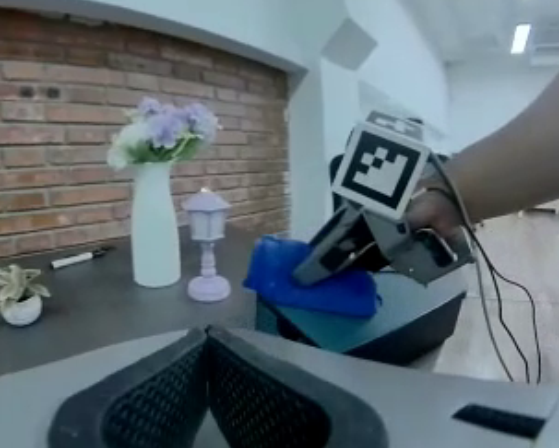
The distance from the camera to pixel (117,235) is 74.6 cm.
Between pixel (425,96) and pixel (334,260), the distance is 369.4 cm.
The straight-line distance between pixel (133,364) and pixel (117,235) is 80.1 cm.
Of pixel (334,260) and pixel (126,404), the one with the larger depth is pixel (334,260).
